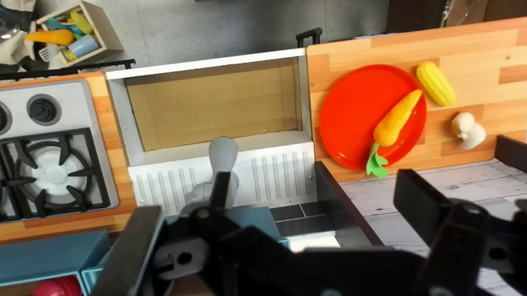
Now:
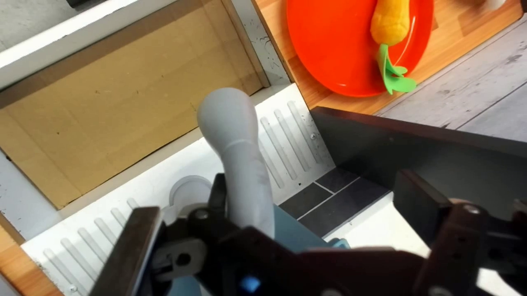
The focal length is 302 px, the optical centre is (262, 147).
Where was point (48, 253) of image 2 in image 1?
[138, 178]
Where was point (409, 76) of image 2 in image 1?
[388, 167]
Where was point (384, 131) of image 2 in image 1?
[337, 198]
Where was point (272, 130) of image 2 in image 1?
[287, 163]
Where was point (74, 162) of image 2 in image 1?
[165, 128]
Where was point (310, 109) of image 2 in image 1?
[316, 160]
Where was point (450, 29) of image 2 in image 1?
[432, 148]
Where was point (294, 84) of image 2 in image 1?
[312, 143]
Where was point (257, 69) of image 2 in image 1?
[298, 117]
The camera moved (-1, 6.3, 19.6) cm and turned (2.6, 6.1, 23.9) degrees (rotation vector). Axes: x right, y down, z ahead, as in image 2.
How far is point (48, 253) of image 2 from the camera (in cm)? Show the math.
Same point in image 1: (138, 178)
Lens distortion: small
With the camera's turn undone = (138, 178) rotated by (-2.6, -6.1, -23.9) degrees = (126, 251)
Shift in x = 126 - 48 = 78 px
Pixels from centre = 126 - 262 = -136 px
Depth = (focal length * move right - pixels from centre * move ahead) / shift = (302 * (-1) - (-136) * 19.6) / 78 = (-302 - (-2665.6)) / 78 = 2363.6 / 78 = 30.3 cm
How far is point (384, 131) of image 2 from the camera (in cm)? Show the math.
Same point in image 1: (337, 198)
Lens distortion: small
With the camera's turn undone = (337, 198) rotated by (-2.6, -6.1, -23.9) degrees = (322, 183)
Shift in x = 322 - 384 = -62 px
Pixels from centre = 322 - 262 = 60 px
Depth = (focal length * move right - pixels from centre * move ahead) / shift = (302 * (-1) - 60 * 19.6) / (-62) = (-302 - 1176) / (-62) = -1478 / (-62) = 23.8 cm
